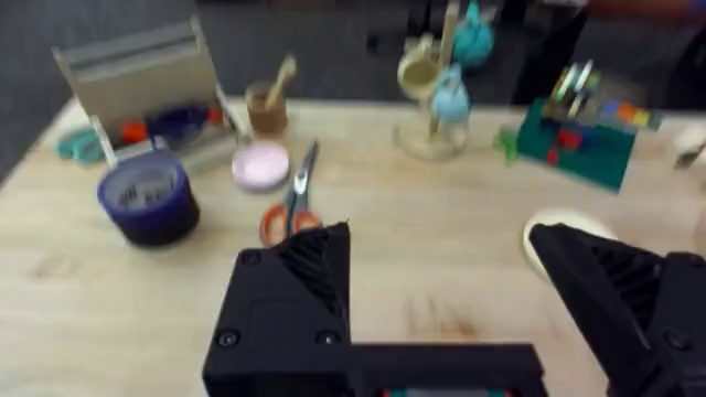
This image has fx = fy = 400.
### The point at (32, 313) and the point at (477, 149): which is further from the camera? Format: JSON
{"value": "point at (477, 149)"}

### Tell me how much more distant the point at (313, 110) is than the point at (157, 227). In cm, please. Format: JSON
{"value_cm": 22.3}

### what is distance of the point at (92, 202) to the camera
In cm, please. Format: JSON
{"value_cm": 54.0}

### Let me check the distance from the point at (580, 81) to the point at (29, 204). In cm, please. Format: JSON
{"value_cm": 77.5}

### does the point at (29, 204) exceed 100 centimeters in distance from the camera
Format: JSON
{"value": false}

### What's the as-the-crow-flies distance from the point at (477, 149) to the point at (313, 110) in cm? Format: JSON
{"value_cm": 27.5}

